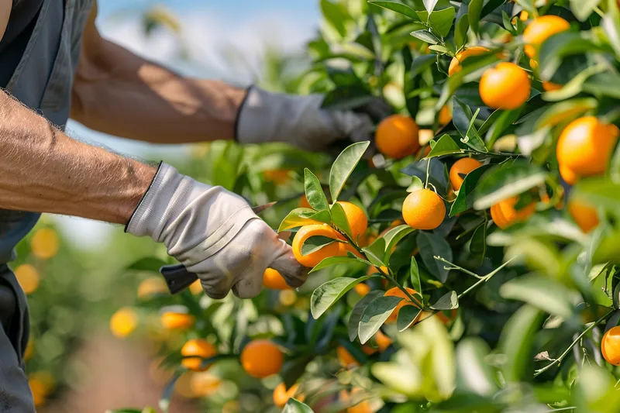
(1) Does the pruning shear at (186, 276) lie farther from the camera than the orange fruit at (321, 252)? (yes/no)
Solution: yes
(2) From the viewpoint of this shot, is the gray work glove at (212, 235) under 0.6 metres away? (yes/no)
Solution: no
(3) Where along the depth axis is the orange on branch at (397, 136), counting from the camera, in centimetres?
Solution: Approximately 135.3 centimetres.
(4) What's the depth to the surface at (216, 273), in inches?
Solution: The depth is 48.3 inches.
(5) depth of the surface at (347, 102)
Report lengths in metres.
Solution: It's about 1.461 metres away.
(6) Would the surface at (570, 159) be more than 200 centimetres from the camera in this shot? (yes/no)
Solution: no
